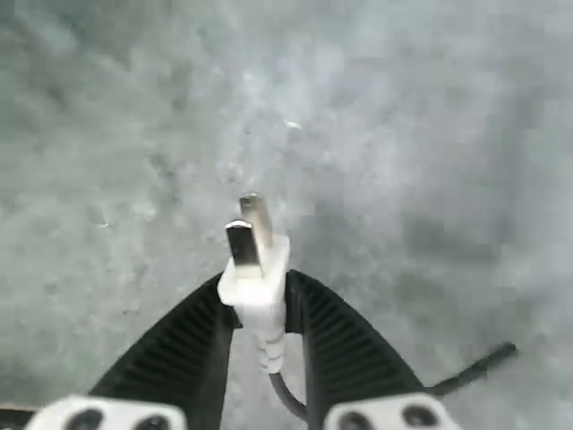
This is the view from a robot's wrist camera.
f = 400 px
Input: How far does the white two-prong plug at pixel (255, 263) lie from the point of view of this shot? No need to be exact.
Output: 11 cm.
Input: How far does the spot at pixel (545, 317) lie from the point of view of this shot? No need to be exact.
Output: 17 cm.
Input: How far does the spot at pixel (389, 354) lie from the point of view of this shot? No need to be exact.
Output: 9 cm.
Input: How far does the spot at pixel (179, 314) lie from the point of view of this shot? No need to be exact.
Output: 10 cm.
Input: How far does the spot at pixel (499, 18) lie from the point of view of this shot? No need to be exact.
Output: 12 cm.
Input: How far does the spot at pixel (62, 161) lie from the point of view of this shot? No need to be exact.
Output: 13 cm.
